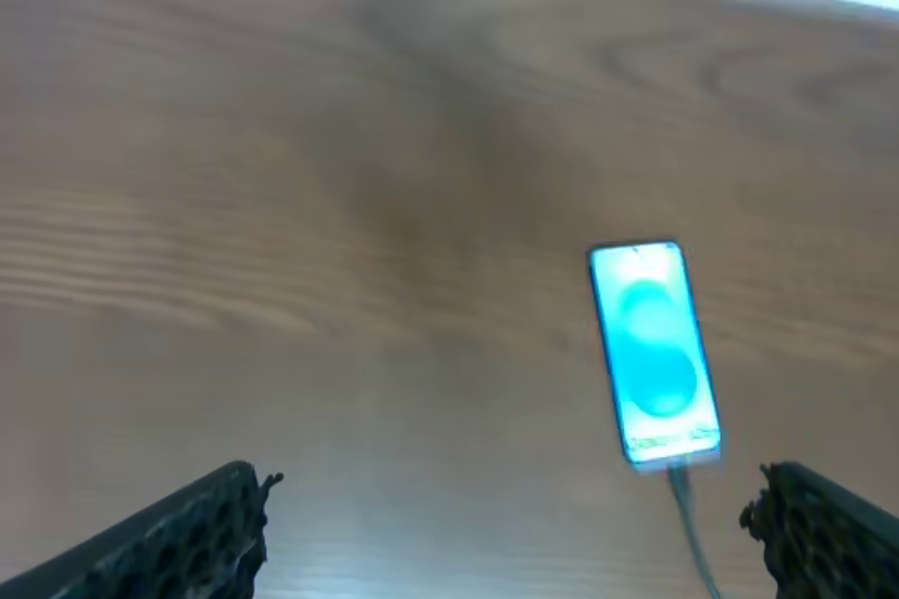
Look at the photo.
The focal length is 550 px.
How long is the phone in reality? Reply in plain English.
I'd guess 16.3 cm.
